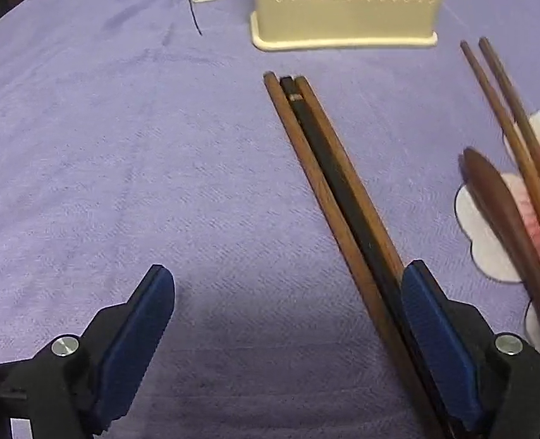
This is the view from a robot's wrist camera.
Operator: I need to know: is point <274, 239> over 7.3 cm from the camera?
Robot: Yes
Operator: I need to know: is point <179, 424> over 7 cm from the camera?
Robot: Yes
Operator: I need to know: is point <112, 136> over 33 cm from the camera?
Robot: No
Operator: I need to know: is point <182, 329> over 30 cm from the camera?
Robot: No
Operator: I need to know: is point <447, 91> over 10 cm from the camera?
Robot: Yes
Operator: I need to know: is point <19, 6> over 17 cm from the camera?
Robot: Yes
